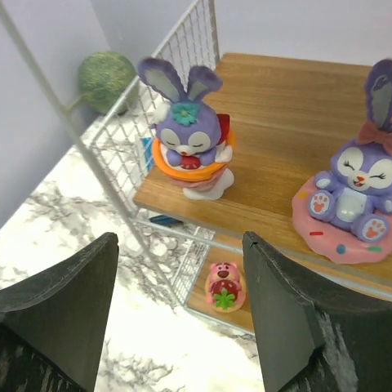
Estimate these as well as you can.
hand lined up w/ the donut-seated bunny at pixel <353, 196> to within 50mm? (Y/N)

N

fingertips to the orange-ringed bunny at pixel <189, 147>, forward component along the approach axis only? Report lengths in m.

Around 0.054m forward.

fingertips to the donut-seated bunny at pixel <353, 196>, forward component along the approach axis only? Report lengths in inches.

Still 1.1in.

